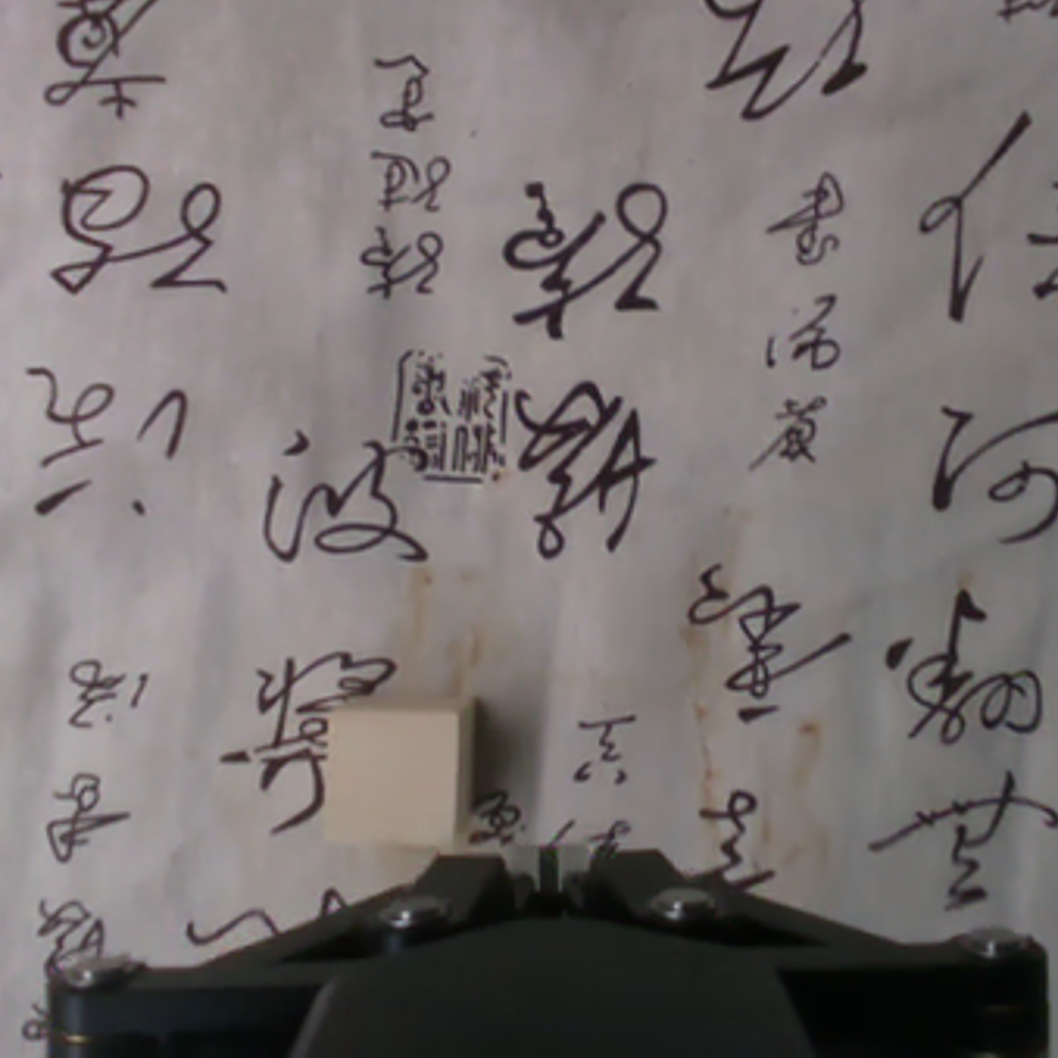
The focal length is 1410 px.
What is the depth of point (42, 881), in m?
0.340
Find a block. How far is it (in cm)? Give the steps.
Pixel: (401, 741)
Endpoints: (394, 843), (401, 699)
Size in the image = √((401 − 394)² + (843 − 699)²) = 144 px
True size ≈ 3.4 cm
Depth = focal length × true size ÷ size in the image = 1410 × 3.4 ÷ 144 = 33.3 cm
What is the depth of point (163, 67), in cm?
33.7
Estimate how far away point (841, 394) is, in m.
0.342
